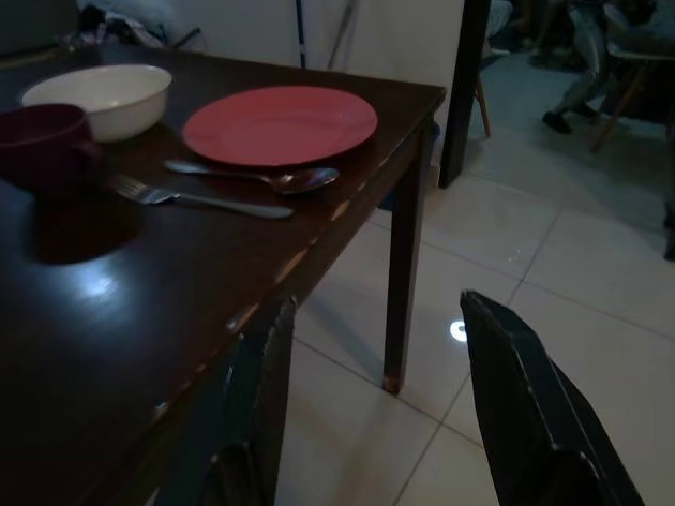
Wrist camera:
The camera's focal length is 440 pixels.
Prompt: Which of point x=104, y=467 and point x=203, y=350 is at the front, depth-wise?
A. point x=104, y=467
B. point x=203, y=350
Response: A

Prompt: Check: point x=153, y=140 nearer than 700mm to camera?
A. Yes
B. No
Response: A

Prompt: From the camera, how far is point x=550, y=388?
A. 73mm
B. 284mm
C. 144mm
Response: A

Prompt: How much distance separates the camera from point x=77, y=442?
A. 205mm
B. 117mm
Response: A

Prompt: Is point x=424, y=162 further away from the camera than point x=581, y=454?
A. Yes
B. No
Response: A

